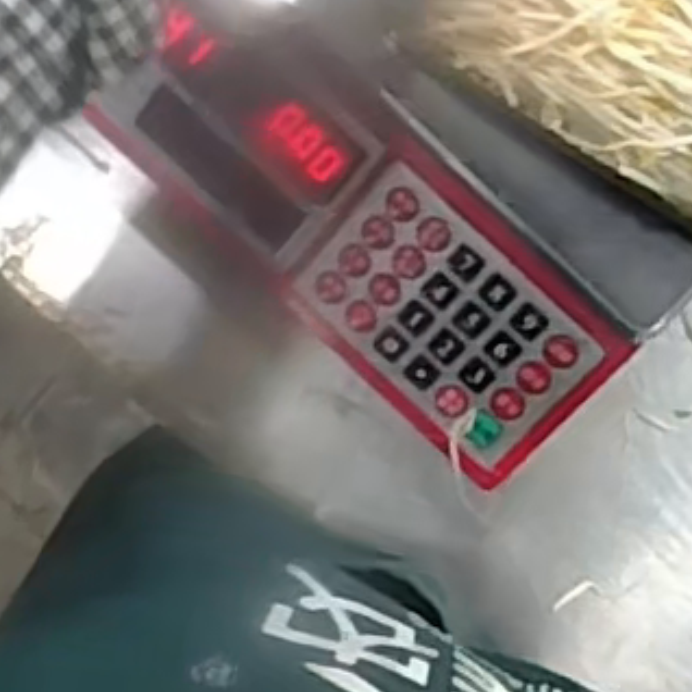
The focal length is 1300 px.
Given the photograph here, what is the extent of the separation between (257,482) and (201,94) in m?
0.178

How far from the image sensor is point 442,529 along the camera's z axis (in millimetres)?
609

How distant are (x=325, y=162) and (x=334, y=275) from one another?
49 millimetres

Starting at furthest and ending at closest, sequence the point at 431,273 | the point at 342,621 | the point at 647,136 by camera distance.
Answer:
the point at 431,273
the point at 647,136
the point at 342,621

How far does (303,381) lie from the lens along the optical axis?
1.963 ft

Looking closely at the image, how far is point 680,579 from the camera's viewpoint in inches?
23.99

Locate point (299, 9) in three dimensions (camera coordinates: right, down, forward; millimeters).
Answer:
(-18, -130, 509)

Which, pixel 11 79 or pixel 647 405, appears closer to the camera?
pixel 11 79

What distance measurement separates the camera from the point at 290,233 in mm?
561

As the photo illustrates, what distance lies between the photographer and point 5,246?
2.031 ft

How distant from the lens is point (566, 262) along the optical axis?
0.534 meters

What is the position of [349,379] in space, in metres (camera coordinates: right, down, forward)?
(0.002, 0.015, 0.597)

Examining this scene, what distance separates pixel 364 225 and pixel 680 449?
18.9cm

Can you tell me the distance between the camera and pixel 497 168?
0.535 m

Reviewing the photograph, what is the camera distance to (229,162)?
1.839 ft

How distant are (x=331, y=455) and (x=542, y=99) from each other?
0.696 feet

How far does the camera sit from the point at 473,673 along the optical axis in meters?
0.333

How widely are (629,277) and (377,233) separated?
10.9 centimetres

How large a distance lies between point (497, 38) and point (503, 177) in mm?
79

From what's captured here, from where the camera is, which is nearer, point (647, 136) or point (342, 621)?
point (342, 621)

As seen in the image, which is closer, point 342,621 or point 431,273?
point 342,621

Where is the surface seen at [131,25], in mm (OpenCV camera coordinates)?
(-55, -82, 339)

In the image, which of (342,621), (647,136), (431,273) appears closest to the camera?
(342,621)
